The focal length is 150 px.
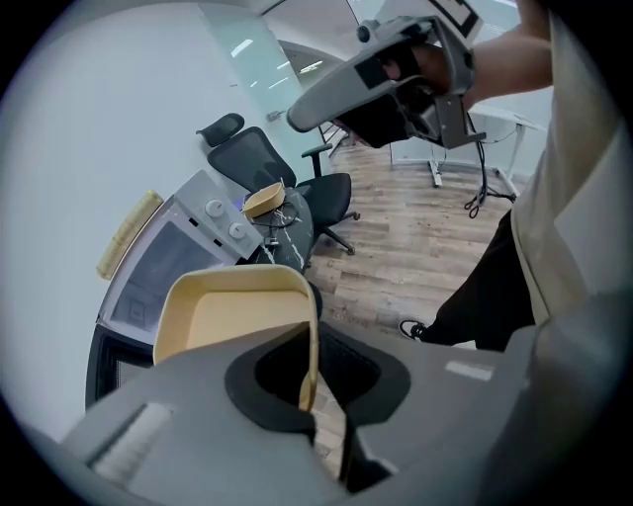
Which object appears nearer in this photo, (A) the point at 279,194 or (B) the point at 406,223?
(A) the point at 279,194

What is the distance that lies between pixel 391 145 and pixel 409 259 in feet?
4.748

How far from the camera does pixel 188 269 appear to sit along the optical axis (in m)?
0.416

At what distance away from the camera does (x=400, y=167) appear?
1.536 metres

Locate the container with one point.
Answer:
(232,314)

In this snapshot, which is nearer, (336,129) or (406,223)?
(406,223)

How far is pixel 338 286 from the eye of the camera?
3.365 feet

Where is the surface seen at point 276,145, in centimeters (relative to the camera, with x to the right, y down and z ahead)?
(-35.7, -97.4, 117.5)

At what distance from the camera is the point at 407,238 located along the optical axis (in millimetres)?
1027

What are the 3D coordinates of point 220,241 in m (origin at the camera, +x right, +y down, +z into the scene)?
(-0.239, -0.026, 0.338)

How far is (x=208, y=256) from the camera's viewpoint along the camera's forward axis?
403mm

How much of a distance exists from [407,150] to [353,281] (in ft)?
5.536

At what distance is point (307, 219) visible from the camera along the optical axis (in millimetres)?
423

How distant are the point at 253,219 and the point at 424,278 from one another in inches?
40.38

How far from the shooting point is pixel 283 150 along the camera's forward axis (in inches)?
49.45

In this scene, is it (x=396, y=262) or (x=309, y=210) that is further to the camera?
(x=396, y=262)

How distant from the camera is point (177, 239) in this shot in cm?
40.6

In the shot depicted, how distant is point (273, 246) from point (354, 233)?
3.131 feet
